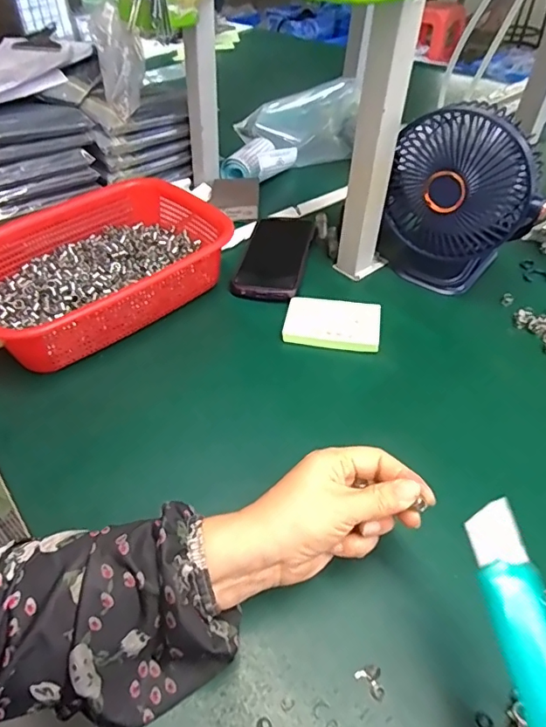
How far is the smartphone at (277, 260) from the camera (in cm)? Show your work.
Edge pixels: (283, 218), (260, 300)
True size parallel to the image plane ≈ 10.7 cm
Size in the image = √((283 - 260)² + (300 - 218)²) = 85 px
Focal length ≈ 490 px
Distance from the camera = focal length × true size / size in the image = 490 × 10.7 / 85 = 61.7 cm
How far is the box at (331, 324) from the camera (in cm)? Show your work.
Edge pixels: (284, 320), (380, 330)
True size parallel to the image plane ≈ 10.2 cm
Size in the image = √((380 - 284)² + (330 - 320)²) = 97 px
Distance from the camera = focal length × true size / size in the image = 490 × 10.2 / 97 = 51.5 cm
